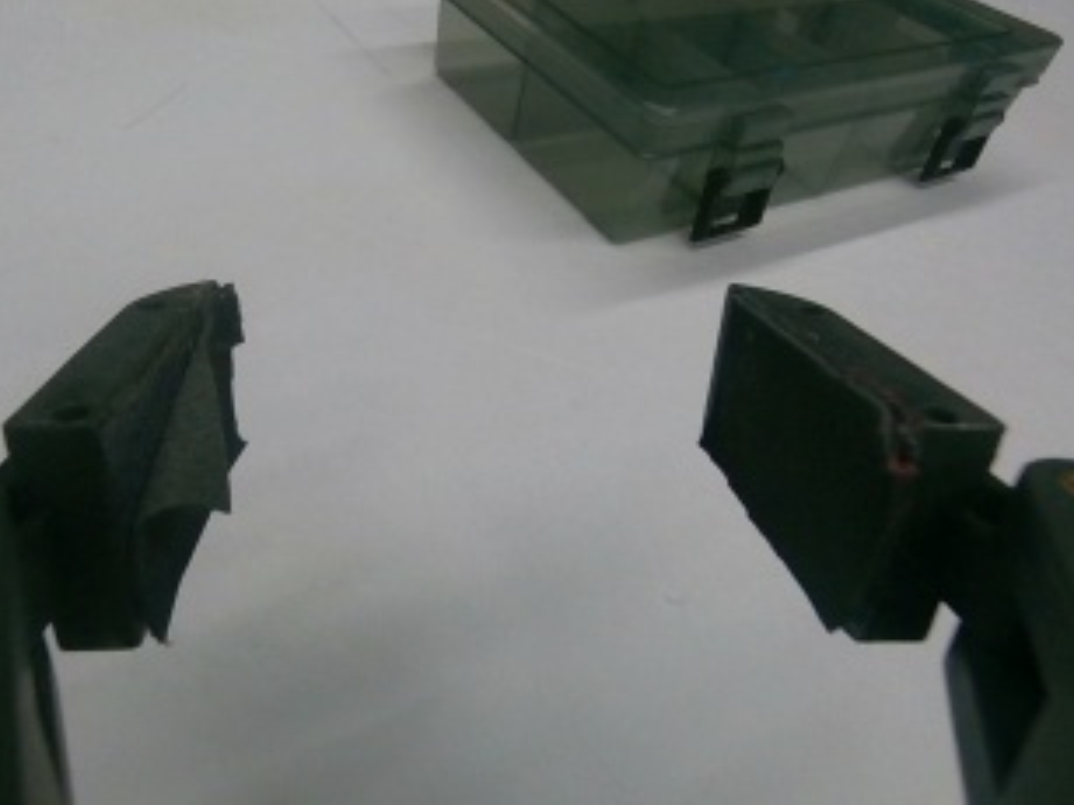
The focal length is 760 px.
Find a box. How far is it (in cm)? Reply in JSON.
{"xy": [743, 85], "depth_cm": 22.2}
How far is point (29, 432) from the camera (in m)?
0.071
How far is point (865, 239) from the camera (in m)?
0.260
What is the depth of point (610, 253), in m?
0.236
